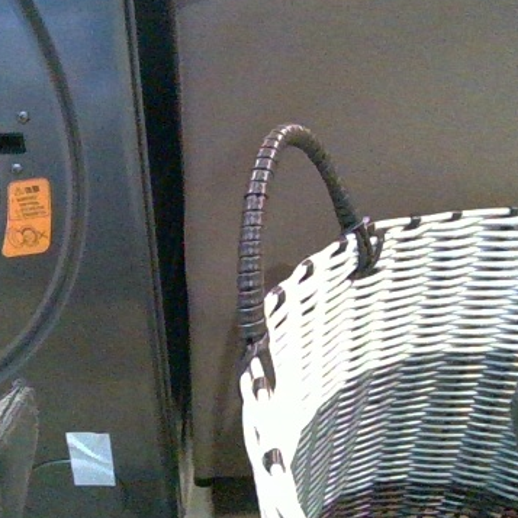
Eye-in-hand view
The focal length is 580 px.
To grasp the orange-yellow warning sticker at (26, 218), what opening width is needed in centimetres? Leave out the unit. 3.4
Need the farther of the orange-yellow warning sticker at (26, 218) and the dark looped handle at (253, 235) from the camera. orange-yellow warning sticker
